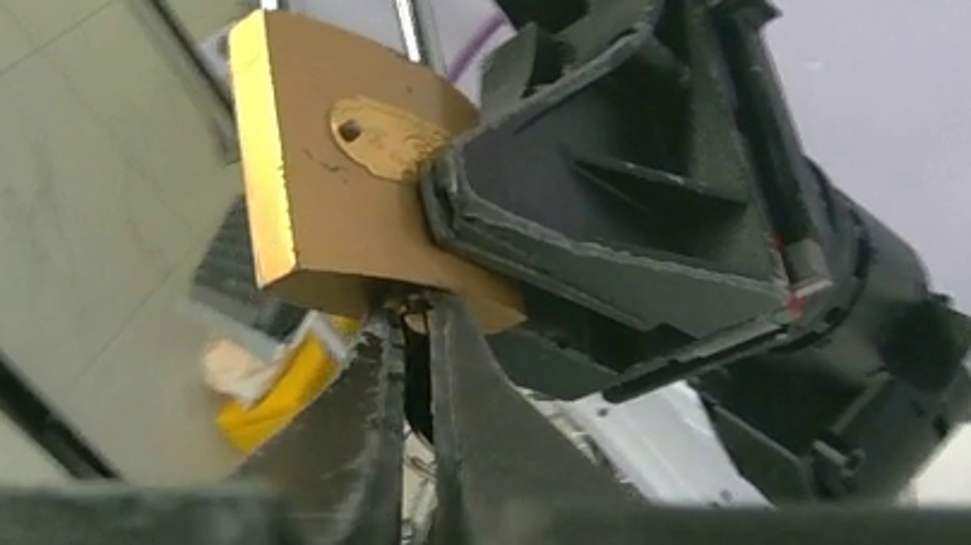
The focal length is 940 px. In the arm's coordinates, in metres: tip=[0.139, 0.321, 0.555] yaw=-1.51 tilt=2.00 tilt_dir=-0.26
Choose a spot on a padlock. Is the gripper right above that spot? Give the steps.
Padlock: at (340, 114)
Spot straight below the gripper: (422, 316)
Gap right in the image ≈ 0.007 m (as if seen from straight overhead; perspective puts the point's pixel left of the landing spot)
Gap up in the image ≈ 0.009 m
Image right, in the arm's axes = (cos(yaw), sin(yaw)) = (cos(-1.51), sin(-1.51)) = (0.061, -0.998)
Image up, in the arm's axes = (-sin(yaw), cos(yaw)) = (0.998, 0.061)
Move = gap right × image right + gap up × image up = 0.007 × (0.061, -0.998) + 0.009 × (0.998, 0.061) = (0.009, -0.006) m
Target = tip + move = (0.139, 0.321) + (0.009, -0.006) = (0.148, 0.315) m
Distance to move = √(0.009² + (-0.006)²) = 0.011 m
Lined up (within 0.02 m)? 0.011 < 0.02, so yes
